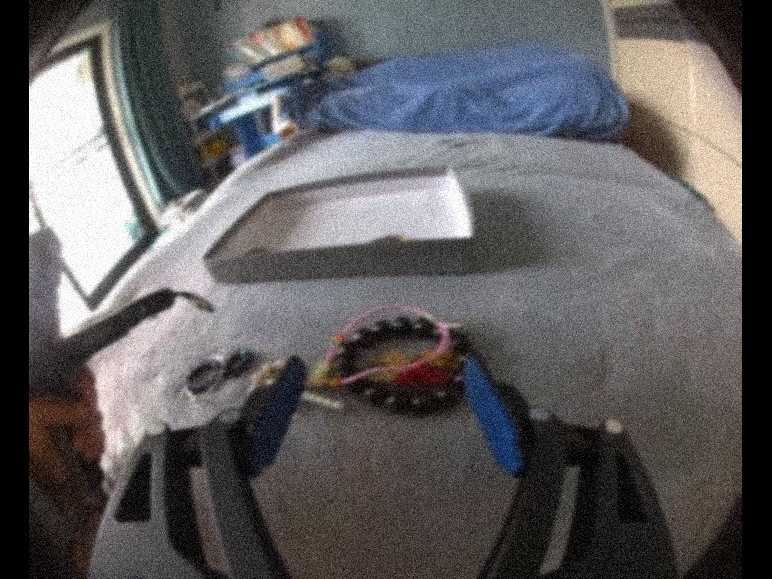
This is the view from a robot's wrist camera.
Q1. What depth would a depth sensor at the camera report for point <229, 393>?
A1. 176mm.

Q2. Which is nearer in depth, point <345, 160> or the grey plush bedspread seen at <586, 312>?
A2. The grey plush bedspread seen at <586, 312>.

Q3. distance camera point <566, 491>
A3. 90mm.

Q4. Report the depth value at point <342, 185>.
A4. 384mm.

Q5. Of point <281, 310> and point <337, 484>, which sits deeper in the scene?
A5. Point <281, 310>.

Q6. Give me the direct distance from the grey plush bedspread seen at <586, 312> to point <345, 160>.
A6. 583mm.

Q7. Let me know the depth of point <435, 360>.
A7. 168mm.

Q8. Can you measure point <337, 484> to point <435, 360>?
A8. 96mm.

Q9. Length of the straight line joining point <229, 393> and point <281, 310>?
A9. 91mm.

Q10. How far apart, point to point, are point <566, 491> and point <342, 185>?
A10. 425mm.

